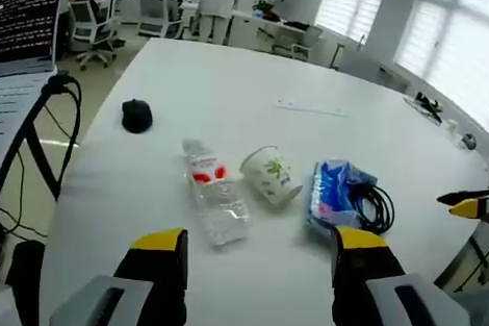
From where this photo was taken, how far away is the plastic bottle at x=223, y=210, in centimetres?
28.6 centimetres.

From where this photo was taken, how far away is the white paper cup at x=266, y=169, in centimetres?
31.7 centimetres.

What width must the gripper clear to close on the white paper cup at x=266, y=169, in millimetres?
I'd say 57 millimetres.

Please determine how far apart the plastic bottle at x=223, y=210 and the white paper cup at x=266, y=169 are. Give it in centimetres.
approx 8.7 centimetres

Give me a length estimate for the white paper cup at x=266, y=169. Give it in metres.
Best guess, 0.090 metres.

